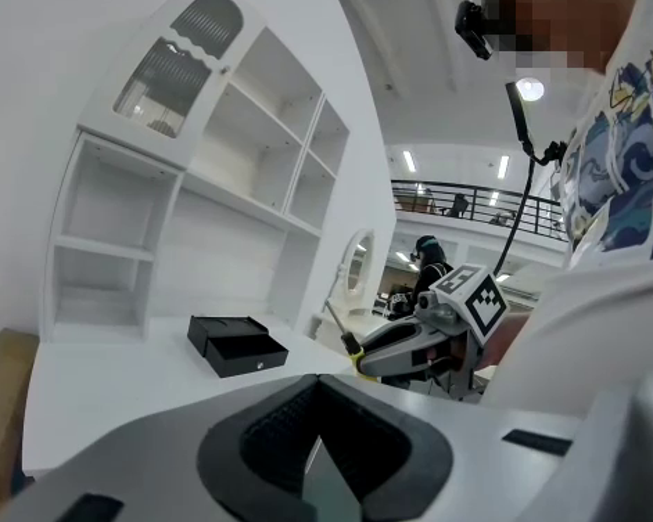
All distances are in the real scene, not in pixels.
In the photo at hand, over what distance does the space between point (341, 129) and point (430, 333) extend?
1.134 meters

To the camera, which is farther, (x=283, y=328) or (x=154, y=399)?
(x=283, y=328)

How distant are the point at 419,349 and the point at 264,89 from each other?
1162 mm

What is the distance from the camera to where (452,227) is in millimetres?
3686

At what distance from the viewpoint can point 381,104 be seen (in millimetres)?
3286

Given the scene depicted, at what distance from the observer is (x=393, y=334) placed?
0.256 m

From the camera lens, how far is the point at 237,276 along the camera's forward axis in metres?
0.962

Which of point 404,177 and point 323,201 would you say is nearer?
point 323,201

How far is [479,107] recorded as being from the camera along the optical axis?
2.622m

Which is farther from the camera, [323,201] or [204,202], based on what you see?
[323,201]

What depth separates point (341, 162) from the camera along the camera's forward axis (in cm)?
104.7

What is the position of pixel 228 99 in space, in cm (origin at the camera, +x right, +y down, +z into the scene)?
(-32.1, -54.6, 56.3)

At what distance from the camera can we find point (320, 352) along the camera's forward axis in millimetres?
878

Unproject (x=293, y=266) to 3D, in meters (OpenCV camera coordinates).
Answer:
(-0.181, 0.030, 1.124)

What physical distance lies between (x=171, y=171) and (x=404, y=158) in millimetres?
4564

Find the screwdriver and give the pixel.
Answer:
[347,339]

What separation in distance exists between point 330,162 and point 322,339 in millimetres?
1267

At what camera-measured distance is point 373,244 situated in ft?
6.861
